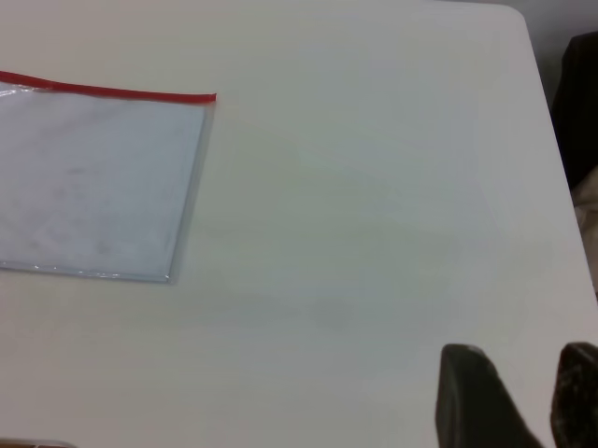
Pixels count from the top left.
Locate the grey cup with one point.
I can't tell, because I don't see any grey cup.

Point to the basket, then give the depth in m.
I can't spot any basket.

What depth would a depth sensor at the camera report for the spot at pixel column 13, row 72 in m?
Roughly 0.605 metres

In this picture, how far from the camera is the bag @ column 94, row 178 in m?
Roughly 0.536 metres

